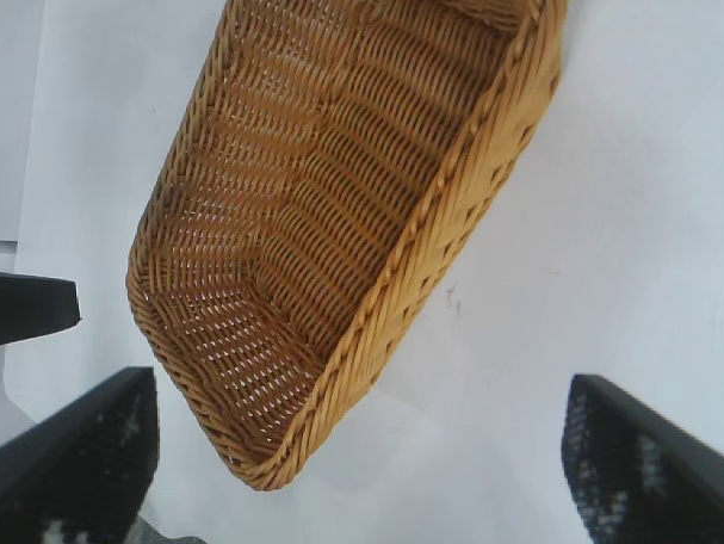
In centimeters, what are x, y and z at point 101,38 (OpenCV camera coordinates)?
(-25.0, -22.4, 57.3)

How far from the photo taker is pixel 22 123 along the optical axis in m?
0.674

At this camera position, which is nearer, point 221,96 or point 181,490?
point 221,96

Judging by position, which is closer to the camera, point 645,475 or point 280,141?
point 645,475

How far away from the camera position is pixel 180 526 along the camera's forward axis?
510mm

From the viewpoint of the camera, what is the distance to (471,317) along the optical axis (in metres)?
0.325

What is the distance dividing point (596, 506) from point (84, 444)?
0.281ft

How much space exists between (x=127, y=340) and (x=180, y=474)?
136 mm

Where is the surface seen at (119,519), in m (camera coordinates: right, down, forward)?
(-0.041, 0.042, 0.103)

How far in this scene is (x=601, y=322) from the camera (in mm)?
283

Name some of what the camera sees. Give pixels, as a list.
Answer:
- basket (429, 245)

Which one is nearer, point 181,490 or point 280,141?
point 280,141

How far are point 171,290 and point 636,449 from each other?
0.341 m

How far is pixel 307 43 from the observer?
1.180ft

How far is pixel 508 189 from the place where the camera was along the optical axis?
0.310 m

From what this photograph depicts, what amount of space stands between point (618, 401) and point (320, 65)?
12.37 inches

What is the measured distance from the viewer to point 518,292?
0.308 meters

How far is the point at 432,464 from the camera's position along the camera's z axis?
0.344 meters
